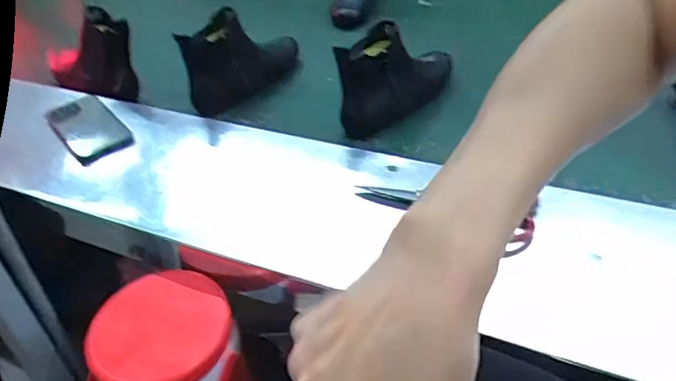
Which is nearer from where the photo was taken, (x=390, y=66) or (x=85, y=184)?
(x=85, y=184)

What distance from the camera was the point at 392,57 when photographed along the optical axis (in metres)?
0.759

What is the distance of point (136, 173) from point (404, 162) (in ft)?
1.148

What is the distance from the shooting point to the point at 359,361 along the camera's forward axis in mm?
214

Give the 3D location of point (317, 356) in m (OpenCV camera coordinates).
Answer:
(-0.009, 0.070, 0.225)

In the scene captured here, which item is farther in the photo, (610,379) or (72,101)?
(72,101)

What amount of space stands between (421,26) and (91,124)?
2.520 ft

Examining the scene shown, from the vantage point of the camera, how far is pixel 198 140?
788 millimetres

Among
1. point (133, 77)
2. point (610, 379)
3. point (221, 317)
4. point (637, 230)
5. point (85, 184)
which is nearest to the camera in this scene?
point (610, 379)

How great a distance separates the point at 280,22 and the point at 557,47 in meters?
1.237

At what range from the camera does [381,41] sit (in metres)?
0.746

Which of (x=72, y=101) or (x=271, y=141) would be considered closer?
(x=271, y=141)

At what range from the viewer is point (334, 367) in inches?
8.55

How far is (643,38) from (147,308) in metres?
0.472

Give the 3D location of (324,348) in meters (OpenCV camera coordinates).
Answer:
(-0.006, 0.067, 0.226)

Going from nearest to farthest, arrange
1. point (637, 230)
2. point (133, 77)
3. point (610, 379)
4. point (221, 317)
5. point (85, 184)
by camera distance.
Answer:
point (610, 379), point (221, 317), point (637, 230), point (85, 184), point (133, 77)

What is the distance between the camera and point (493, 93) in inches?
10.58

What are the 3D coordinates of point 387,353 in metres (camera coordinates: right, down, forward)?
(0.020, 0.065, 0.214)

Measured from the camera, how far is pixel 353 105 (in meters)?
0.759

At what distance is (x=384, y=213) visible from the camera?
2.113ft

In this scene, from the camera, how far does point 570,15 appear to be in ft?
0.959

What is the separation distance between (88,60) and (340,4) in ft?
1.607

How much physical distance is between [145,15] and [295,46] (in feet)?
2.864
